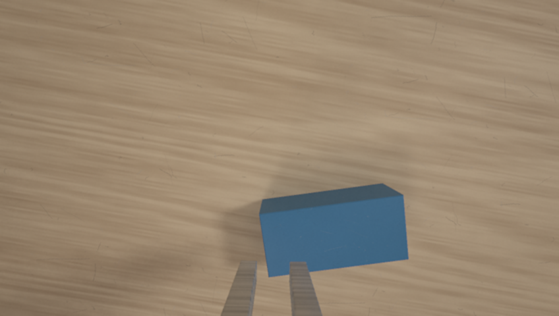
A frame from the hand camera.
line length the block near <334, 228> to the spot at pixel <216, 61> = 11 cm
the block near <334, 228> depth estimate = 13 cm
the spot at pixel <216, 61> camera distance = 15 cm
